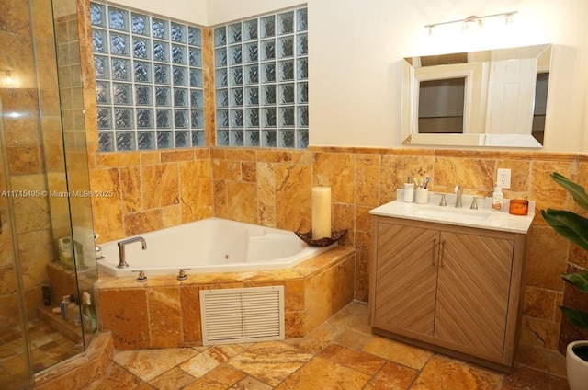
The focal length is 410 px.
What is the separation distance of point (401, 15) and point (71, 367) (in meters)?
2.76

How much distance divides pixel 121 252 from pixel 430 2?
8.06ft

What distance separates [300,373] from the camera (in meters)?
2.19

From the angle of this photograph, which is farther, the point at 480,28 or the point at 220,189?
the point at 220,189

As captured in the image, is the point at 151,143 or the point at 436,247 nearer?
the point at 436,247

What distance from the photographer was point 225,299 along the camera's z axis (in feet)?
8.02

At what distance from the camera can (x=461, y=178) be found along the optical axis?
2551 mm

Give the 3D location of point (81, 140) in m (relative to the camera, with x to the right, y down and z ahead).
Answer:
(-1.25, -0.32, 2.43)

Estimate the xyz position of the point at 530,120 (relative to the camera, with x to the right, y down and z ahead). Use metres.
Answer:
(1.31, -0.41, 2.29)

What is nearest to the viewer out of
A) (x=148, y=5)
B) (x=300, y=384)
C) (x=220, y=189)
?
(x=300, y=384)

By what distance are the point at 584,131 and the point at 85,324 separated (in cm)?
285

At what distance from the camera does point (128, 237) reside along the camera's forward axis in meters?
3.21

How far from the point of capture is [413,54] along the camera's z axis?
8.63 ft

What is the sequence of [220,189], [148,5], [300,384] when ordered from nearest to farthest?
[300,384]
[148,5]
[220,189]

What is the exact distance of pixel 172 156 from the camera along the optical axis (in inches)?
136

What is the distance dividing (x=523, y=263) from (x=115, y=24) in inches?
120

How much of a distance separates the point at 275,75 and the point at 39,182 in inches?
73.6

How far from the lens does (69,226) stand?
7.36 feet

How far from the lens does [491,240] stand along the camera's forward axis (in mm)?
2084

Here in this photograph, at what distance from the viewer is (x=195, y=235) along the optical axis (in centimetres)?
357

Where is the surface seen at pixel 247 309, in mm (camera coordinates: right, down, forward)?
(-277, 684, 2477)

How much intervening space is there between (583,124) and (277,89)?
6.86ft

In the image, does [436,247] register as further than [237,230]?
No
